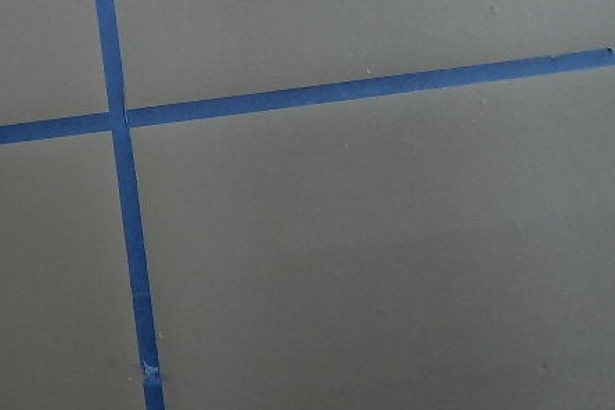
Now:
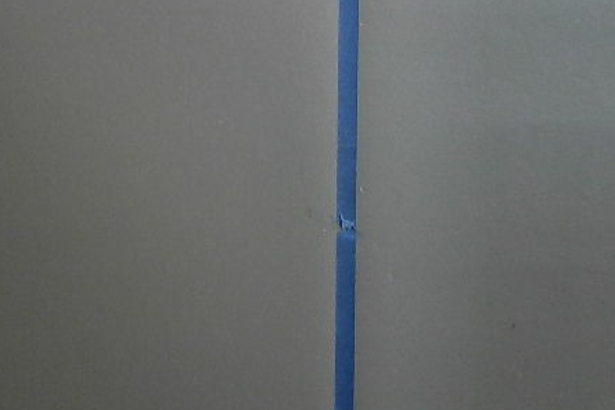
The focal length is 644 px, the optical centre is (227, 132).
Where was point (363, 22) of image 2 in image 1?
[141, 177]
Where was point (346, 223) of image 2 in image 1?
[151, 369]
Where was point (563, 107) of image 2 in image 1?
[345, 230]
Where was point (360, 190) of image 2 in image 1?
[160, 335]
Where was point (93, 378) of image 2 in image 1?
out of view
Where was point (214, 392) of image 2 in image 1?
out of view
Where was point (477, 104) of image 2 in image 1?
[260, 239]
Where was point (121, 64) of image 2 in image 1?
out of view
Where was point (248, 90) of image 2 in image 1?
[41, 255]
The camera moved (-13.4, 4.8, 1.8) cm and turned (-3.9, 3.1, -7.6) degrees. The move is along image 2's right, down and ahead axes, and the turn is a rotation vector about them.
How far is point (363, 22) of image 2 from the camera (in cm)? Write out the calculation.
In image 1: (141, 177)
Lens distortion: small
Without the rotation = (141, 177) rotated by (3.9, -3.1, 7.6) degrees = (103, 119)
Shift in x = 103 - 363 = -260 px
Pixels from centre = 103 - 227 = -124 px
Depth = (focal length * move right - pixels from centre * move ahead) / shift = (644 * (-13.4) - (-124) * 1.8) / (-260) = (-8629.6 - (-223.2)) / (-260) = -8406.4 / (-260) = 32.3 cm
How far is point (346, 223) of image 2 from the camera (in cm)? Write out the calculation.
In image 1: (151, 369)
Lens distortion: small
Without the rotation = (151, 369) rotated by (3.9, -3.1, 7.6) degrees = (90, 308)
Shift in x = 90 - 346 = -256 px
Pixels from centre = 90 - 227 = -137 px
Depth = (focal length * move right - pixels from centre * move ahead) / shift = (644 * (-13.4) - (-137) * 1.8) / (-256) = (-8629.6 - (-246.6)) / (-256) = -8383 / (-256) = 32.7 cm
